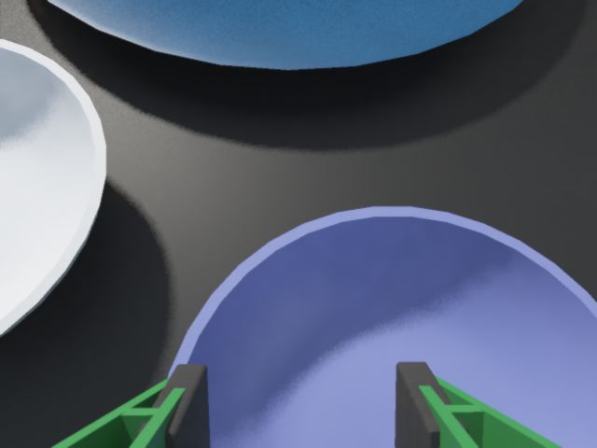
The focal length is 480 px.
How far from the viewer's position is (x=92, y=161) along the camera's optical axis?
13.9cm

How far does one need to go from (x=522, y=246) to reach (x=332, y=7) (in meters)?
0.120

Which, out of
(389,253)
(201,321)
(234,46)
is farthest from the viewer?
(234,46)

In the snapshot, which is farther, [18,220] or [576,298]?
[18,220]

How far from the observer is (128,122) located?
0.172m

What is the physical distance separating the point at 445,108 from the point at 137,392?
143 millimetres

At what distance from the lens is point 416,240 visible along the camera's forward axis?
135 millimetres

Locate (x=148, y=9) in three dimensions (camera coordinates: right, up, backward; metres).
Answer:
(-0.055, 0.079, -0.177)

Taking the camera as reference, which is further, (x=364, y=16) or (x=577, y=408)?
(x=364, y=16)

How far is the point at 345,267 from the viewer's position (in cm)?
13.6

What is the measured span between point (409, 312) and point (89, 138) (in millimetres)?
107

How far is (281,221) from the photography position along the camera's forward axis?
157 millimetres

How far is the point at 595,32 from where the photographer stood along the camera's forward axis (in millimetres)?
202

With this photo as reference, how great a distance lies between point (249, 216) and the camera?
0.517 feet

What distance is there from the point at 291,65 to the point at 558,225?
10.4cm

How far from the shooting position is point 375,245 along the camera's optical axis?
5.33 inches

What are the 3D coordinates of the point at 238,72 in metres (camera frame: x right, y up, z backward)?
(-0.023, 0.058, -0.184)
